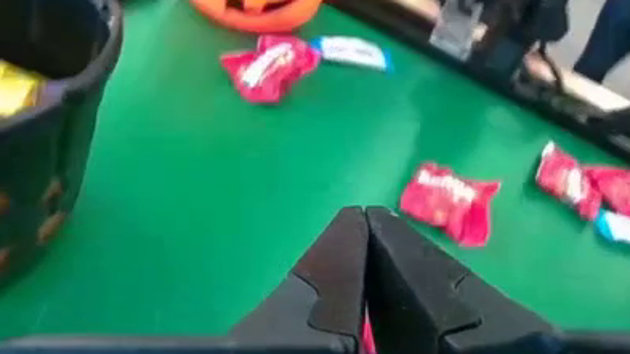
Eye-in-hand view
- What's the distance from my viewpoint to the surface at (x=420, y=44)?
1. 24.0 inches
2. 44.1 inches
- 1
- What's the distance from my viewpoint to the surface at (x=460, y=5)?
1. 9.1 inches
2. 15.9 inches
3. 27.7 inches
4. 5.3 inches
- 3
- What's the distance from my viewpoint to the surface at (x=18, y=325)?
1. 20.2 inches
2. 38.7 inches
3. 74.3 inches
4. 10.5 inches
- 4
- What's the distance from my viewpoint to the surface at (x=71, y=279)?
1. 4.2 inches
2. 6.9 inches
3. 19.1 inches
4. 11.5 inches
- 4
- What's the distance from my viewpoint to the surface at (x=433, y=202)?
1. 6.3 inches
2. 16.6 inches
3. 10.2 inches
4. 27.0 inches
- 2
